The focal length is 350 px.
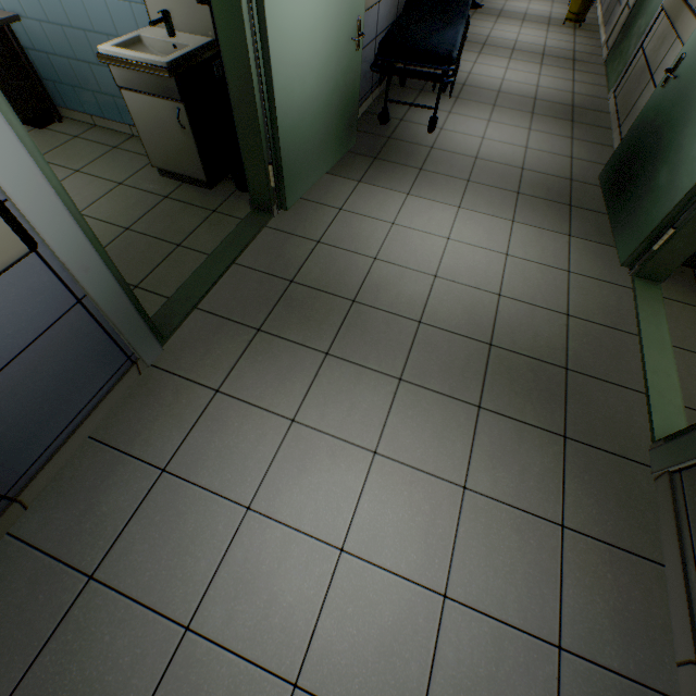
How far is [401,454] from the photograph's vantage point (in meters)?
1.93

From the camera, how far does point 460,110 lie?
4496 mm

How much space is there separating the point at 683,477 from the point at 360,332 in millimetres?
1892

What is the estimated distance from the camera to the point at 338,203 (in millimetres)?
3221

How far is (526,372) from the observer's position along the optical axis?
7.45 ft

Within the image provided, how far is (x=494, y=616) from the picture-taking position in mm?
1538

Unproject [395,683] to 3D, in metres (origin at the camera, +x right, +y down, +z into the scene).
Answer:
(0.19, 1.35, 1.40)

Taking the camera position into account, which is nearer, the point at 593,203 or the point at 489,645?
the point at 489,645

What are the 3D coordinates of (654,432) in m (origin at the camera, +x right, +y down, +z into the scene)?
(1.80, 0.49, 2.04)

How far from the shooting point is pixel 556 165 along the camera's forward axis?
3.81 meters

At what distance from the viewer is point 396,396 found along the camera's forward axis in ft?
6.98

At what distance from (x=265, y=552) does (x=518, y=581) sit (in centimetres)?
118

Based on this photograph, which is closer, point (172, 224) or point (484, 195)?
point (172, 224)

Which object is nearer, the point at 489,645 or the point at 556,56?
the point at 489,645

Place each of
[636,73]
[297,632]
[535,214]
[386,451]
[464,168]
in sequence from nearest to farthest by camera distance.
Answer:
[297,632] → [386,451] → [535,214] → [464,168] → [636,73]

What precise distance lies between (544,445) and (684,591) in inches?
30.7

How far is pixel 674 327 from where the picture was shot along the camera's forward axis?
255cm

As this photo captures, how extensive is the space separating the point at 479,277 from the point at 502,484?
1.58m

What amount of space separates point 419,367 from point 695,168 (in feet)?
7.43

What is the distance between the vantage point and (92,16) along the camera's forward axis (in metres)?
2.95

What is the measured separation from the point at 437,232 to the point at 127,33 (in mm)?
3127

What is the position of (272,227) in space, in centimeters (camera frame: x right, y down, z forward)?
(-65, -103, 298)

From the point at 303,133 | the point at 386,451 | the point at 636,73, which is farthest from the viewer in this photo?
the point at 636,73
